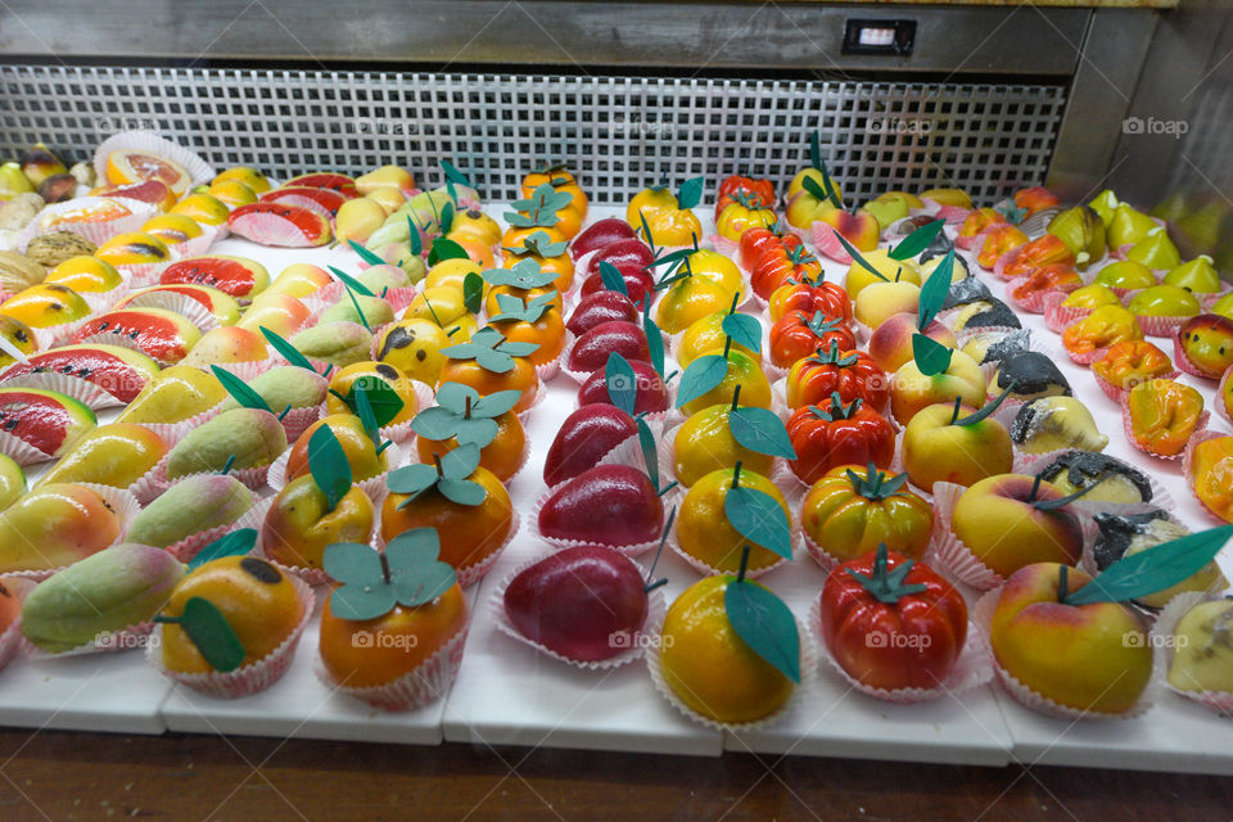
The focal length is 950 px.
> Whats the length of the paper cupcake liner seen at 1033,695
close to 2.2 in
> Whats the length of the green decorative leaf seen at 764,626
close to 1.4 in
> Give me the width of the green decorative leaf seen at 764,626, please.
roughly 0.6 in
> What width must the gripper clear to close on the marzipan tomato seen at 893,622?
It measures about 1.8 in.
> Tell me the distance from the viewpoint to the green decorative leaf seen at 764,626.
Its depth is about 10.8 in.
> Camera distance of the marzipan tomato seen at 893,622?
Estimated at 11.0 in.
